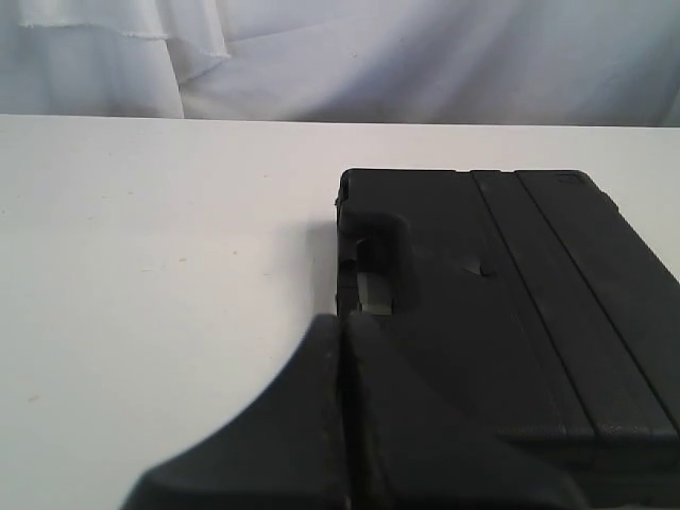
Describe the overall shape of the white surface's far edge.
A straight line
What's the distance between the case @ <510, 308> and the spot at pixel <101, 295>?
28.9 centimeters.
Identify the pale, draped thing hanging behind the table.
It is a white cloth or curtain.
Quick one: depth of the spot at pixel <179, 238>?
45.4 centimeters.
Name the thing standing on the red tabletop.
The tabletop is white, not red; a black case
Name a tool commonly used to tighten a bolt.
A wrench
